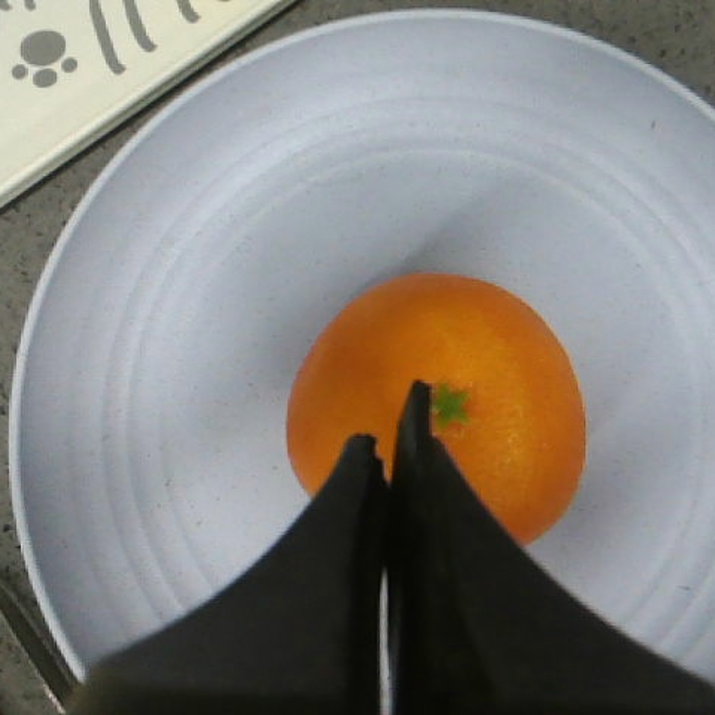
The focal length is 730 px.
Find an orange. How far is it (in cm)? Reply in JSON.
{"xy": [458, 334], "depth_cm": 16.9}
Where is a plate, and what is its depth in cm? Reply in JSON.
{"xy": [511, 152], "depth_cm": 23.0}
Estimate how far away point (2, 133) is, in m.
0.240
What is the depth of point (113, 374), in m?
0.215
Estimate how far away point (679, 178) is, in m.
0.214
